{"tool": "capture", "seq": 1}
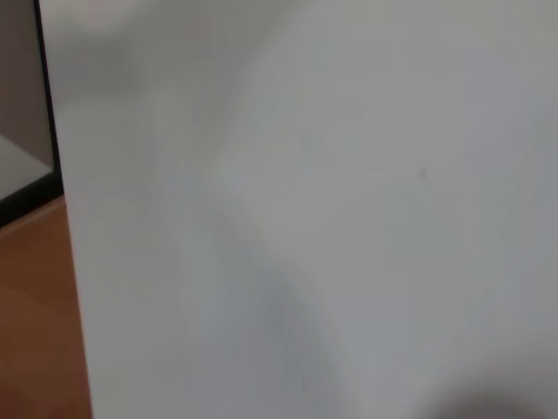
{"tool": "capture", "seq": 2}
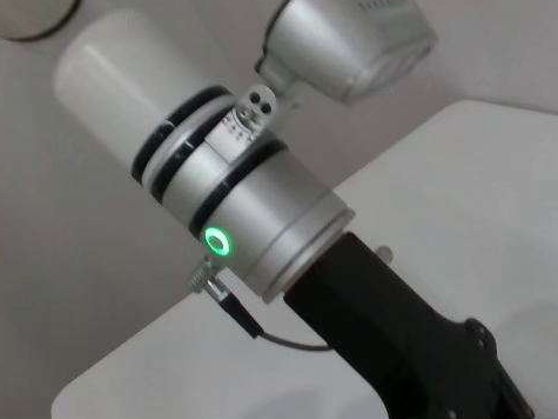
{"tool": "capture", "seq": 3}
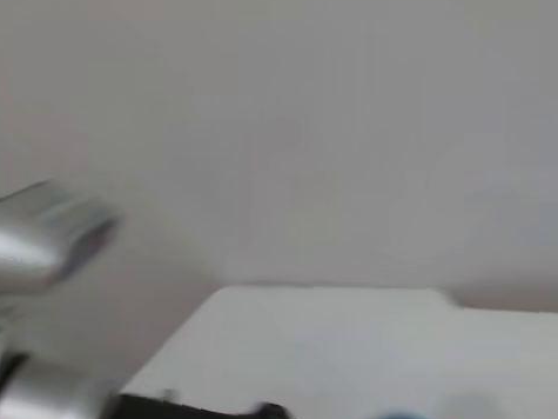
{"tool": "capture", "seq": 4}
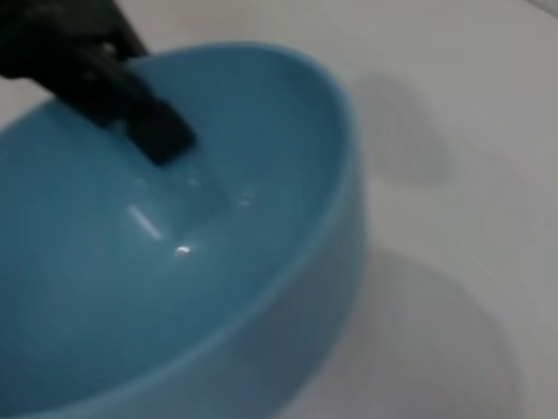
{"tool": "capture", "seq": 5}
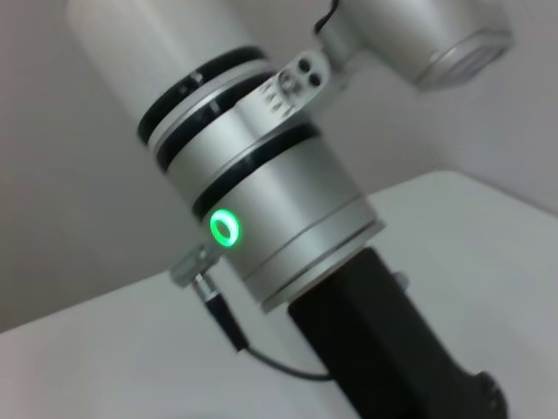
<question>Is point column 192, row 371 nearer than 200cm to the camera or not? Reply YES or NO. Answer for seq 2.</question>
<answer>YES</answer>
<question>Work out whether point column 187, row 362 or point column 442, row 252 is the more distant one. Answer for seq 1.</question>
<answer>point column 187, row 362</answer>
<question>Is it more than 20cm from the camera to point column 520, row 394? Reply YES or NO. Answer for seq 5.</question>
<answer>YES</answer>
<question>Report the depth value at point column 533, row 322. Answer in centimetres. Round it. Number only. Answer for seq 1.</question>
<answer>23</answer>
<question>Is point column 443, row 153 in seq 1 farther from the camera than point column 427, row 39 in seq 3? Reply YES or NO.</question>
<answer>NO</answer>
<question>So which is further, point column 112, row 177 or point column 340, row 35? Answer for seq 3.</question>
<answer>point column 112, row 177</answer>
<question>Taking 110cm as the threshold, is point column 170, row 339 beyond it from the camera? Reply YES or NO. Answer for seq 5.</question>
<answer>NO</answer>
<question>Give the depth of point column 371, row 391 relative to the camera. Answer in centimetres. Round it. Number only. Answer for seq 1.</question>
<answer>25</answer>
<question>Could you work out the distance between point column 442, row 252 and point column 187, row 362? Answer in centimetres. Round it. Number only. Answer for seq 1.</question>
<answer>12</answer>
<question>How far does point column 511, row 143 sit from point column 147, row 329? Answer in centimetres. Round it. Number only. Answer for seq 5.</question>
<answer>41</answer>
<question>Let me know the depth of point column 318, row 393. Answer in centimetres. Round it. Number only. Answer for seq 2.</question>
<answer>59</answer>
